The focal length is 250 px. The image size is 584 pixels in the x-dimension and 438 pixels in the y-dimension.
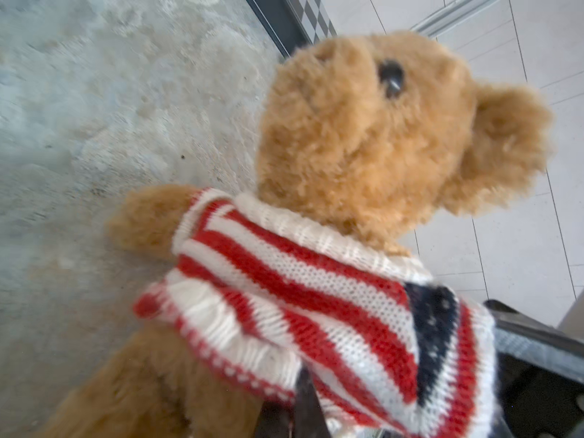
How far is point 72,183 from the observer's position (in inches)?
5.28

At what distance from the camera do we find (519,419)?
0.103m

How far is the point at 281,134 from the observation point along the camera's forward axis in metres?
0.106

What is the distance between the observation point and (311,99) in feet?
0.331

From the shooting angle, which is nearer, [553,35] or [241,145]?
[241,145]

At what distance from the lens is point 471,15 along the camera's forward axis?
0.579 m

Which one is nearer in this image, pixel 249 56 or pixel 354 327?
pixel 354 327

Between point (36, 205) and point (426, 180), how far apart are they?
0.611 feet

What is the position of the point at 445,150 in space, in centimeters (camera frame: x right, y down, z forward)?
(6.5, -2.7, 10.5)

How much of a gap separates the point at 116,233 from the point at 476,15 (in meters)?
0.802

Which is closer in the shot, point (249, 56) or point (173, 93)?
point (173, 93)

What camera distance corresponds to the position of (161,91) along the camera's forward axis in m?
0.188

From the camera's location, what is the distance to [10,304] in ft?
0.349

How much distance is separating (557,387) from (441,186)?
3.64 inches

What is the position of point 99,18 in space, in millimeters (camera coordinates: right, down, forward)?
(-124, -121, 164)

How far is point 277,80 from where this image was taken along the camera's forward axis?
10.9cm

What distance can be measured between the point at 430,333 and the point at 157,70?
9.07 inches
